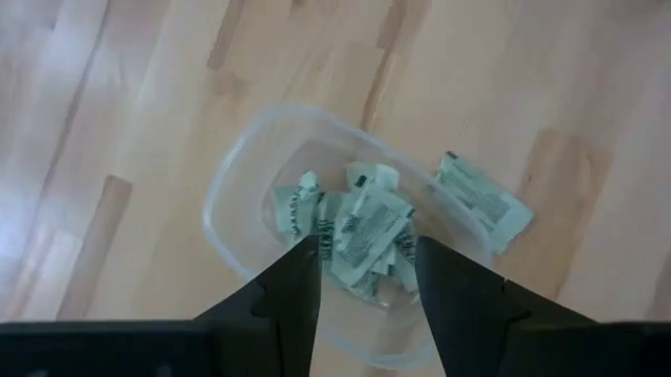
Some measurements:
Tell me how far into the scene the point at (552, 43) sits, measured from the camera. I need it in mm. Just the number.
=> 198
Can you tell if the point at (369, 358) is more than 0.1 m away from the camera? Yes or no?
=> yes
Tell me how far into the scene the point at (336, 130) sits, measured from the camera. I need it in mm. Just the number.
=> 217
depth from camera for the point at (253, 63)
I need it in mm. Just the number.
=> 228
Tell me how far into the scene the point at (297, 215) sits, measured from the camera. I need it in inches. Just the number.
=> 7.6
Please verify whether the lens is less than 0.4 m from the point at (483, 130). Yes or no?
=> yes
